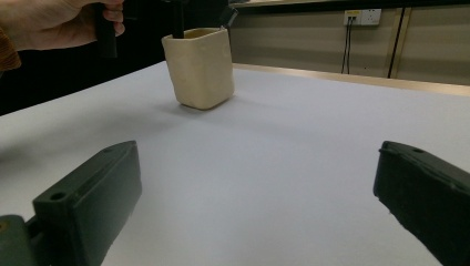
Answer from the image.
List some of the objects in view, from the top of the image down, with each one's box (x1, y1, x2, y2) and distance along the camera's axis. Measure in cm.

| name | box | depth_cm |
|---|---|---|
| white power outlet | [360, 9, 381, 25] | 121.9 |
| white power outlet | [344, 10, 361, 25] | 125.5 |
| beige cup | [162, 28, 234, 110] | 33.6 |

